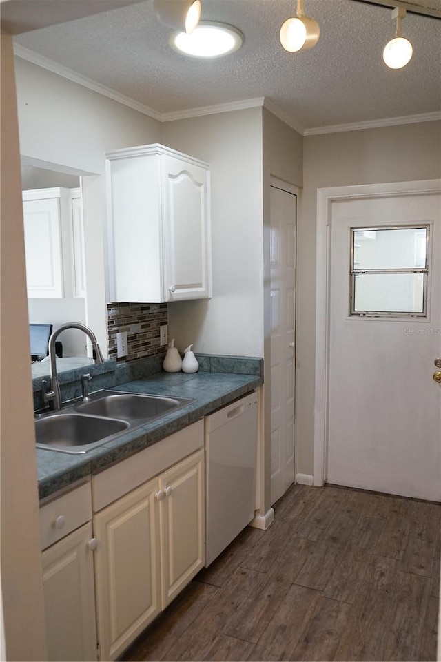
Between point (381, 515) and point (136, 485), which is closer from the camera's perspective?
point (136, 485)

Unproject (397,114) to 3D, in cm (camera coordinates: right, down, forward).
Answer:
(106, -129, 307)

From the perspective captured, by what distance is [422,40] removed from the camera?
2.09 m

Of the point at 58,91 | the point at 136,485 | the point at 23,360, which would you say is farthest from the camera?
the point at 58,91

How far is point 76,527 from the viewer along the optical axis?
1.66m

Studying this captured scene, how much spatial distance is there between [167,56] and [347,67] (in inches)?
32.5

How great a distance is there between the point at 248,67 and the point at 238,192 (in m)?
0.69

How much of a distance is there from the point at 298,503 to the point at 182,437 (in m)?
1.47

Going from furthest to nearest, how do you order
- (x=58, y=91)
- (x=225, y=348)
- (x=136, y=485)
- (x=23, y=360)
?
(x=225, y=348) > (x=58, y=91) > (x=136, y=485) > (x=23, y=360)

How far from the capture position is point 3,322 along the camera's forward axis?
1.26 meters

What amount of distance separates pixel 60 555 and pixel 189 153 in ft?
7.45

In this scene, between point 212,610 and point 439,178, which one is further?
point 439,178

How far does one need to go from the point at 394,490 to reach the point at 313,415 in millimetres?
717

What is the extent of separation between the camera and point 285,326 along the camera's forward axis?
3.36 m

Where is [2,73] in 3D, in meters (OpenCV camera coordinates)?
(-0.52, -0.62, 1.24)

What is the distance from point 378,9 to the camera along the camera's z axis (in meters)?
1.84

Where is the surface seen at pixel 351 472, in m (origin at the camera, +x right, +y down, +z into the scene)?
(0.90, 0.98, 3.54)

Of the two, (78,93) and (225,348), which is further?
(225,348)

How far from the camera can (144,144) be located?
2.94 meters

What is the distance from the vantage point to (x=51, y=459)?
65.6 inches

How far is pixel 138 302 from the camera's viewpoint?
262 centimetres

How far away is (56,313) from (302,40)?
9.21 feet

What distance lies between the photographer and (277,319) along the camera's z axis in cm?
322
